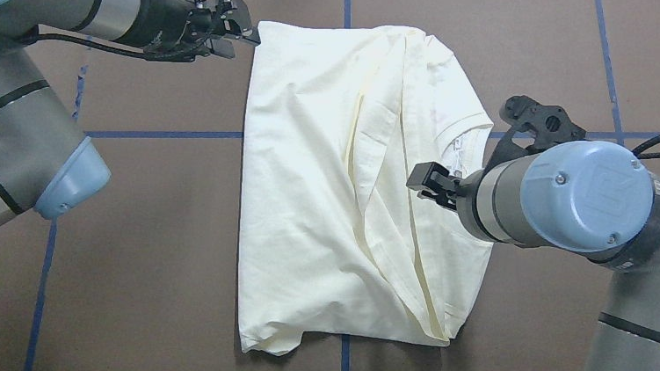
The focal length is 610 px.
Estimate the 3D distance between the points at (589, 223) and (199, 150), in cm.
62.5
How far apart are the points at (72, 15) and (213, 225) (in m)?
0.379
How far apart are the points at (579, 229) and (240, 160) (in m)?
0.579
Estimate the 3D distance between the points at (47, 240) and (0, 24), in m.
0.407
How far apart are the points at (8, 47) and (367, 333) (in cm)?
50.8
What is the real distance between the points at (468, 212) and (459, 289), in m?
0.255
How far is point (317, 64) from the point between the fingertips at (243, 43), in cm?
18.1
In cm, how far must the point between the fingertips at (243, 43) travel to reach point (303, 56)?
18.6
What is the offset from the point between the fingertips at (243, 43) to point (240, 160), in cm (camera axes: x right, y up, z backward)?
-3.2, -13.1, -13.8
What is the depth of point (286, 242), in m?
0.824
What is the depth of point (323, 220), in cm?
81.8
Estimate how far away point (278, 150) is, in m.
0.867
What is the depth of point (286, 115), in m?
0.896
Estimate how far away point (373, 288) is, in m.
0.792
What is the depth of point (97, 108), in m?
0.908
